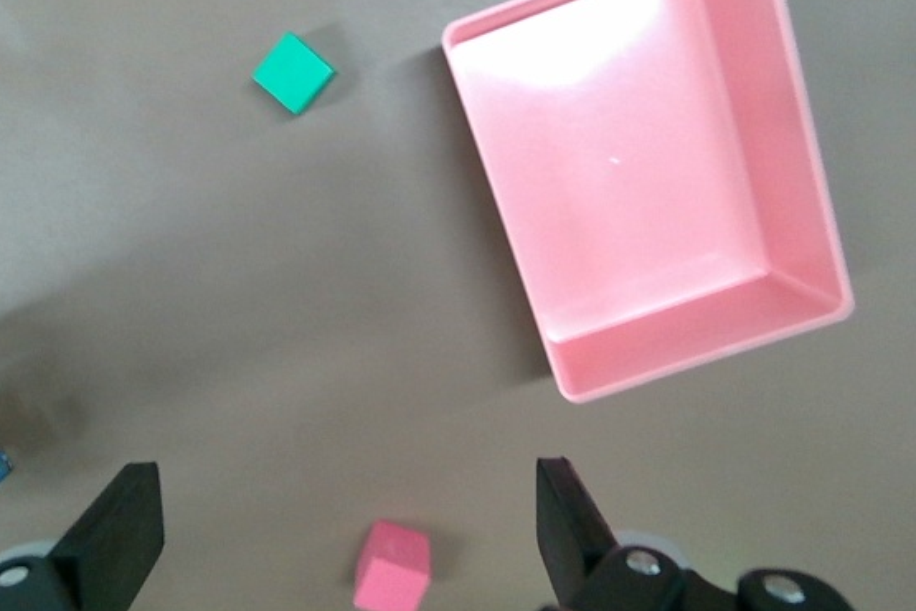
1. What depth would a depth sensor at the camera report for the pink tray, in centimetres? Answer in a sentence.
The pink tray sits about 57.1 cm away.
2. What depth would a depth sensor at the camera report for the green cube, in centimetres? Answer in a sentence.
The green cube sits about 52.5 cm away.
3. width of the green cube, in centimetres? Tell me briefly.
Around 4.9 cm across.
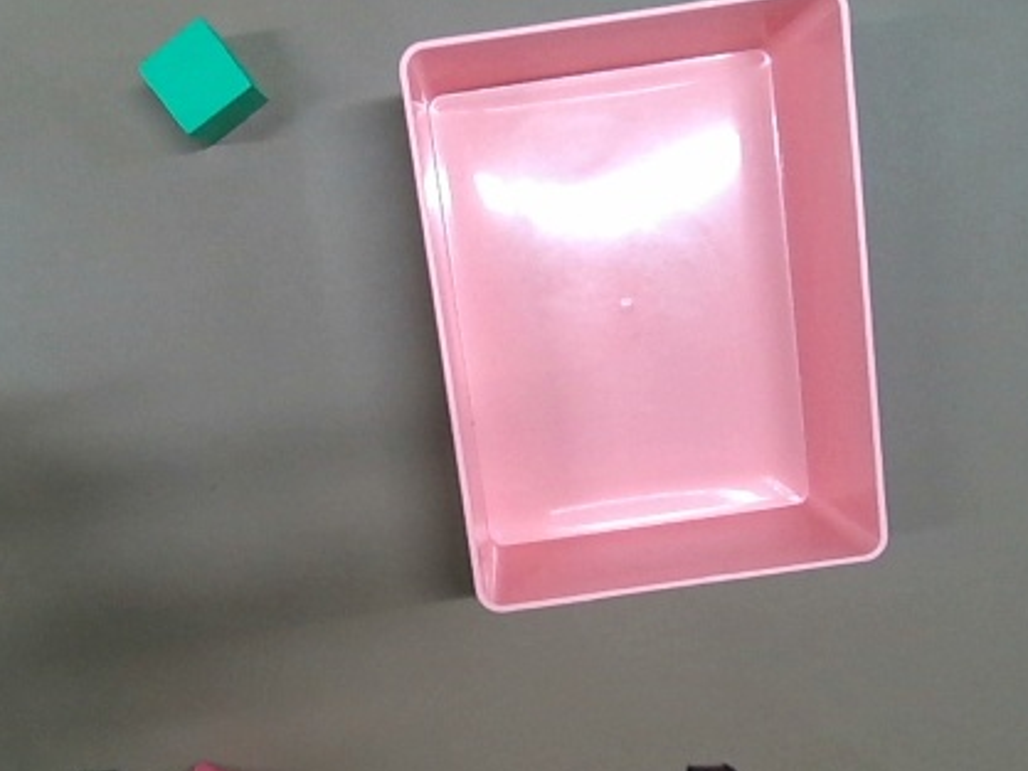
4. What depth would a depth sensor at the camera report for the pink tray, in centimetres? Answer in a sentence.
The pink tray sits about 61.4 cm away.
5. What depth would a depth sensor at the camera report for the green cube at 208,92, in centimetres? Answer in a sentence.
The green cube at 208,92 sits about 55.5 cm away.
6. width of the pink tray, in centimetres? Tell me briefly.
Around 25.9 cm across.
